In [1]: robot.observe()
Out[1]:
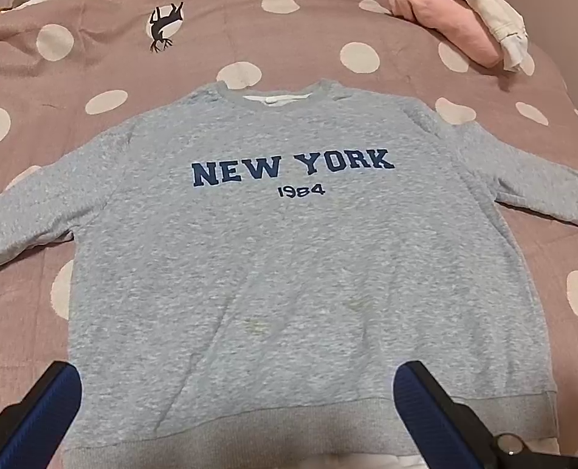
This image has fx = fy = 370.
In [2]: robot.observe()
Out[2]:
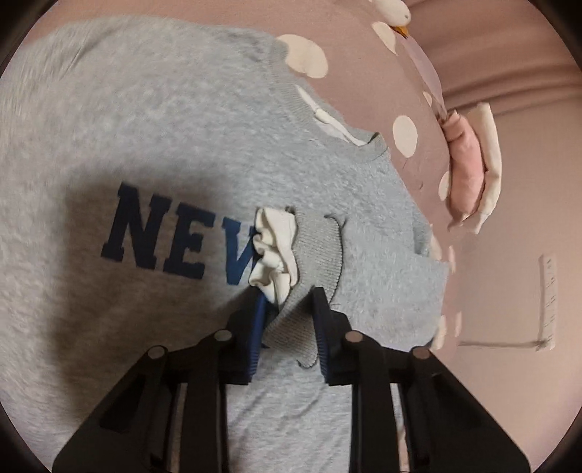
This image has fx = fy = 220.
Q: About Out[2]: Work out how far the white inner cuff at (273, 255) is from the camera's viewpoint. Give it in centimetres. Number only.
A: 12.0
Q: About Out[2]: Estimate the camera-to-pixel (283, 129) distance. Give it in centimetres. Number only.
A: 13.8
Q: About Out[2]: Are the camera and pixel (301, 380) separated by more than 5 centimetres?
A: Yep
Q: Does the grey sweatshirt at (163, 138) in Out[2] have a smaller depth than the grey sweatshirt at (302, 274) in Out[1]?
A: Yep
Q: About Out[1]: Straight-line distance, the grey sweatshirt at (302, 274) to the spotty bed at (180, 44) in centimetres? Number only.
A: 45.1
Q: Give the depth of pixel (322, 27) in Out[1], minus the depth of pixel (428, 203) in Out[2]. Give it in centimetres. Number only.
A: 24.7
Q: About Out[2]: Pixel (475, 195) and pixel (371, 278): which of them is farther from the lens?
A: pixel (475, 195)
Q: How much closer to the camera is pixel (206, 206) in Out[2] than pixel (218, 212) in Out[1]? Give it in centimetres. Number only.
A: 24.3
